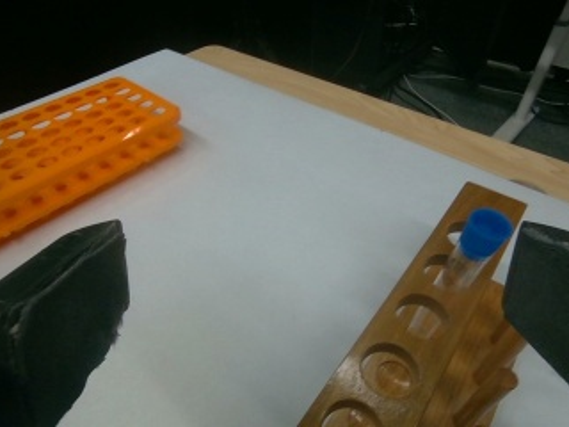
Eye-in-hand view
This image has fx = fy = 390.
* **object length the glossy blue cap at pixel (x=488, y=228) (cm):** 2.2
